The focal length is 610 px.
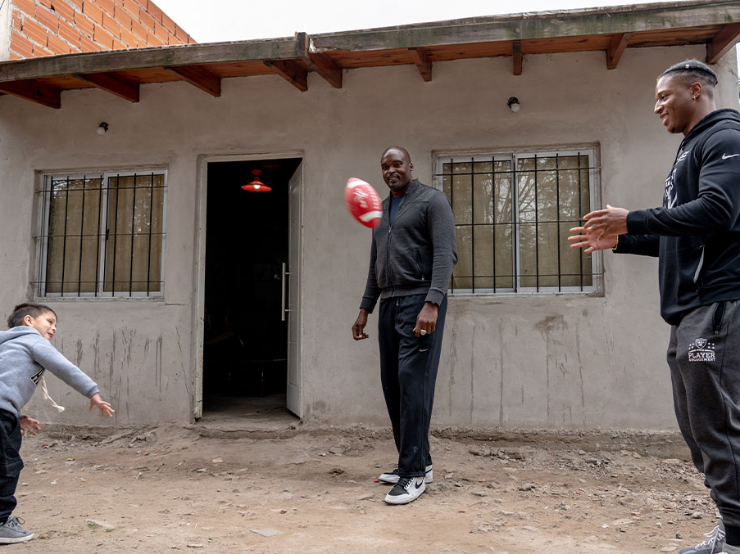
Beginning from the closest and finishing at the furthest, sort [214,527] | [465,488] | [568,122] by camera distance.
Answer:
1. [214,527]
2. [465,488]
3. [568,122]

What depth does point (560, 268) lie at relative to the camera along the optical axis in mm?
5211

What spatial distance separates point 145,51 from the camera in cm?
494

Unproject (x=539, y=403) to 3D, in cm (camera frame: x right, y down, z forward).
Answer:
(140, 105, 503)

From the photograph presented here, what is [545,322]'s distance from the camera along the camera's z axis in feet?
16.6

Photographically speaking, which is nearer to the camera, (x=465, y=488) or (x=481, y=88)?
(x=465, y=488)

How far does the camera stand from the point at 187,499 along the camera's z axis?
13.1ft

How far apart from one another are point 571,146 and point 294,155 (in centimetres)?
244

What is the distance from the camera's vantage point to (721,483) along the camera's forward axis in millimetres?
2379

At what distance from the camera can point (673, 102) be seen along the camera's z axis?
2648 millimetres

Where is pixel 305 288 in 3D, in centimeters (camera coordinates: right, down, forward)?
(-58, 10, 546)

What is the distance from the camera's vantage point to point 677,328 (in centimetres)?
263

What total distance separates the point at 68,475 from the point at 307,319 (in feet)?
7.29

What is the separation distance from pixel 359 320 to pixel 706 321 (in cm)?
245

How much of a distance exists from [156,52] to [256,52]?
83cm

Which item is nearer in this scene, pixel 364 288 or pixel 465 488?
pixel 465 488

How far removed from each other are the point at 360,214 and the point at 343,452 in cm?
209

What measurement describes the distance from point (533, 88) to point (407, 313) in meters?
2.49

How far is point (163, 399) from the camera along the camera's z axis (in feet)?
18.5

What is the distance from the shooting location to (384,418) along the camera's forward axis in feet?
17.1

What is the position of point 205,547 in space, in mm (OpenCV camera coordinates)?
(-832, 1367, 3102)

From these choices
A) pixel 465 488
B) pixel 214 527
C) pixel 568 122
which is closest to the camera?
pixel 214 527
